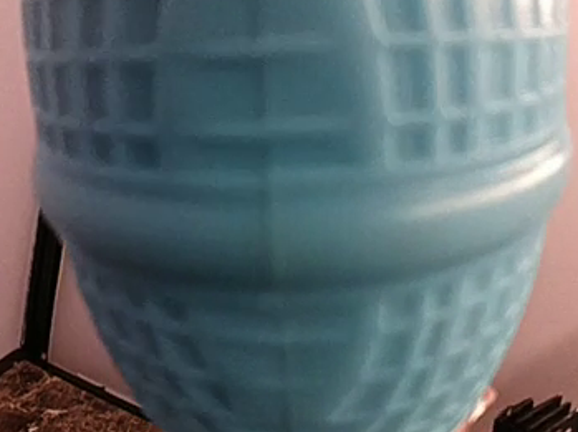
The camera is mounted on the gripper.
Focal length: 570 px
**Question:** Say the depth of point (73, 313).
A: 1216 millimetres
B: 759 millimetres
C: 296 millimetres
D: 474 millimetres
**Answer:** B: 759 millimetres

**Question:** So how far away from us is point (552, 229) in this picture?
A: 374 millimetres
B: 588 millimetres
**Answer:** B: 588 millimetres

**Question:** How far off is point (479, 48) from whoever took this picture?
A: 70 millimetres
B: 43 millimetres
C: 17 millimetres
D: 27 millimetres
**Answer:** B: 43 millimetres

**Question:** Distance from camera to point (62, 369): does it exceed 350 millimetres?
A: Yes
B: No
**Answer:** A: Yes

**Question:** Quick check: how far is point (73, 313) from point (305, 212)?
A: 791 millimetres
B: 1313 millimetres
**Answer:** A: 791 millimetres

